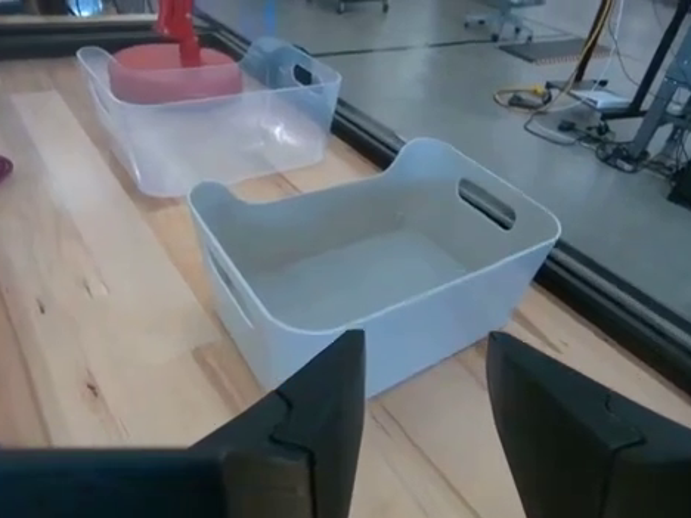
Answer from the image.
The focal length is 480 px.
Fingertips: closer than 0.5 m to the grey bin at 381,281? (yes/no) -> Yes
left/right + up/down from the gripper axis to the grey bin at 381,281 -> 0.011 m to the left, 0.078 m down
